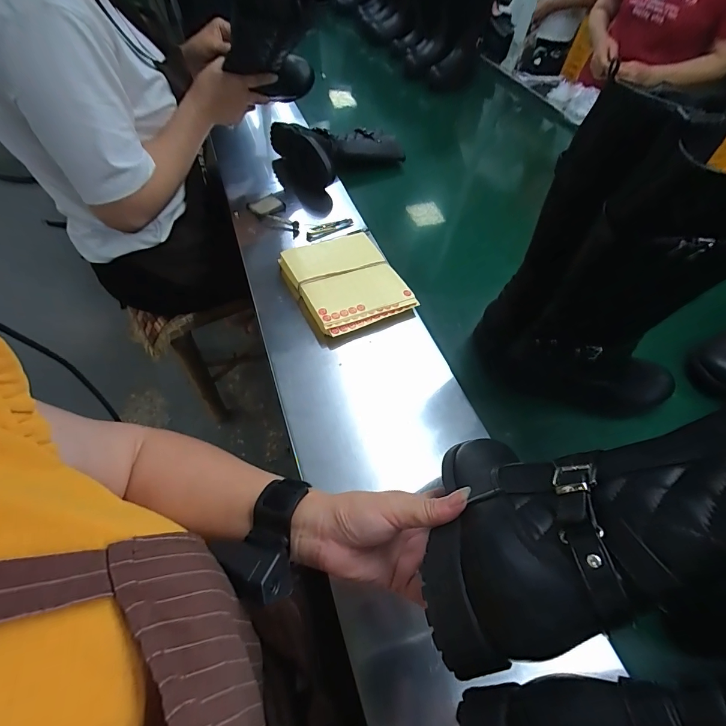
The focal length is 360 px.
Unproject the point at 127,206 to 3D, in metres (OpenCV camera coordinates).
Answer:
(-0.354, -0.236, 0.538)

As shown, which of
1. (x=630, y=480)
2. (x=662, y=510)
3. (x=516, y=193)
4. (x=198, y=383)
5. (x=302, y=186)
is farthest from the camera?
(x=516, y=193)

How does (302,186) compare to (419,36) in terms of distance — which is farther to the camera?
(419,36)

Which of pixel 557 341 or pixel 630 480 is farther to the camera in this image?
pixel 557 341

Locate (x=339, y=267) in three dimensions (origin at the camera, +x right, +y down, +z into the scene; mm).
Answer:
(-38, -152, 568)

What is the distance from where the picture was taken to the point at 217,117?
0.612m

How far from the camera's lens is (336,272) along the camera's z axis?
0.566 metres

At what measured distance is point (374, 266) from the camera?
1.932 feet

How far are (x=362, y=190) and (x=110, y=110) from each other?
22.76 inches

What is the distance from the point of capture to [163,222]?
0.637m

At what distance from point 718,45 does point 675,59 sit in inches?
3.90

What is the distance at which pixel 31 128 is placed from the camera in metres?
0.461

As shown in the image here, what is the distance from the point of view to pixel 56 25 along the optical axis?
38.9 centimetres

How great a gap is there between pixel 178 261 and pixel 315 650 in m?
0.664

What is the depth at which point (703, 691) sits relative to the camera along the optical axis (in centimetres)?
14.1

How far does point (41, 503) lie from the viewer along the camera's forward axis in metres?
0.178

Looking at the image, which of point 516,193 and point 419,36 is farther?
point 516,193

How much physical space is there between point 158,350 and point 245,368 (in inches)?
19.61

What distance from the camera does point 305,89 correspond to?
79.5 centimetres

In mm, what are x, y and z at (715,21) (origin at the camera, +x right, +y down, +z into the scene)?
(1031, -1000, 1047)

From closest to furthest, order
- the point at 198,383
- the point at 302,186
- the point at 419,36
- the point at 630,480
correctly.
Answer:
the point at 630,480
the point at 302,186
the point at 198,383
the point at 419,36

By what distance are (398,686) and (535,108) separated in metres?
1.872

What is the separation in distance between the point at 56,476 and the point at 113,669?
10.4cm
